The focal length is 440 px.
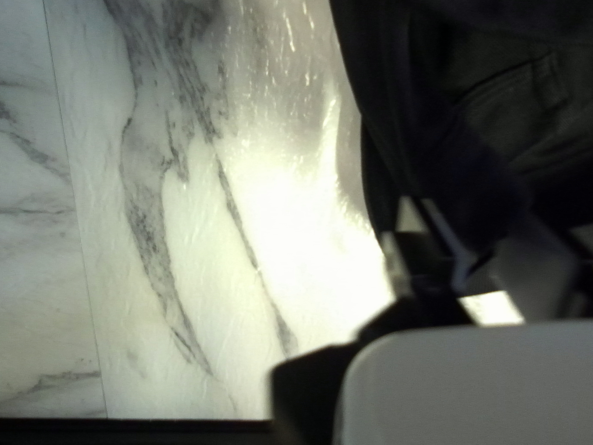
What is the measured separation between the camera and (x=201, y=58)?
0.555 feet

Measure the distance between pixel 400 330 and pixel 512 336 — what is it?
32mm

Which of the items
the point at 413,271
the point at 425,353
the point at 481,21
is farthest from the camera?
the point at 481,21

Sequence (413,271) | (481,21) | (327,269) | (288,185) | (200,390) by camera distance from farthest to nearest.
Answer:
(200,390) > (327,269) > (288,185) > (481,21) > (413,271)

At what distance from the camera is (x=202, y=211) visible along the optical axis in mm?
200

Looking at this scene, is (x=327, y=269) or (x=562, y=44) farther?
(x=327, y=269)

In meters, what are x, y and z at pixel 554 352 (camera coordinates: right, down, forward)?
(0.042, 0.021, 0.073)

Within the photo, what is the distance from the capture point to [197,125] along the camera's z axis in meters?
0.181

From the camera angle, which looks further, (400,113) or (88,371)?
(88,371)

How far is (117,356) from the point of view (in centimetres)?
23.8

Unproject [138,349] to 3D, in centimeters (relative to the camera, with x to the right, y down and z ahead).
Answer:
(-8.5, 6.9, 23.7)

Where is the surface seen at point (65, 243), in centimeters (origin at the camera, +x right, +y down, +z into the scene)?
(-10.6, 1.0, 20.2)

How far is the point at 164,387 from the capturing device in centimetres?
25.2

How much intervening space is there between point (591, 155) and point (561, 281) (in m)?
0.103

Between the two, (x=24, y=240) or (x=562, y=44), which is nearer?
(x=562, y=44)

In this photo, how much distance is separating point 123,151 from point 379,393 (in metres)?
0.154

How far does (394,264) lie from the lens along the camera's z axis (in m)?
0.132

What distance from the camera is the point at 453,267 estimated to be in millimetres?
118

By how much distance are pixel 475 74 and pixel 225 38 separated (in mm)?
96

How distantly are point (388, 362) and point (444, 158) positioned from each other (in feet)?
0.345

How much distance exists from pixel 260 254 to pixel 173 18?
0.107m

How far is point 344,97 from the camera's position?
18.1 centimetres

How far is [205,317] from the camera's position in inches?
9.06
